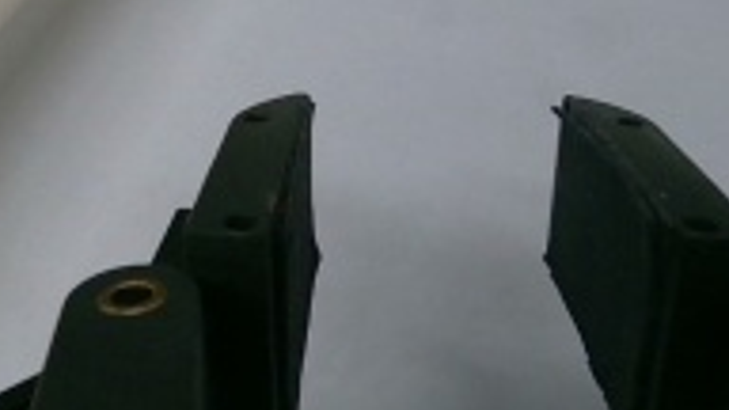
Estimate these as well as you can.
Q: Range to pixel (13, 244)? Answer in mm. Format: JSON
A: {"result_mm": 155}
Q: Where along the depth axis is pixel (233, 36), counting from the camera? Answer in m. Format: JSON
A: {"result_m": 0.18}
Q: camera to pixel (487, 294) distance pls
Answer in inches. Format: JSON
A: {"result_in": 5}
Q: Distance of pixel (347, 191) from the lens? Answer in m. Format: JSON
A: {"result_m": 0.15}
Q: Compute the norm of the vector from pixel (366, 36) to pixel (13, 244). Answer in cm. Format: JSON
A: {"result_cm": 8}
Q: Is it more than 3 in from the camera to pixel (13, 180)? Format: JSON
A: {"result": true}
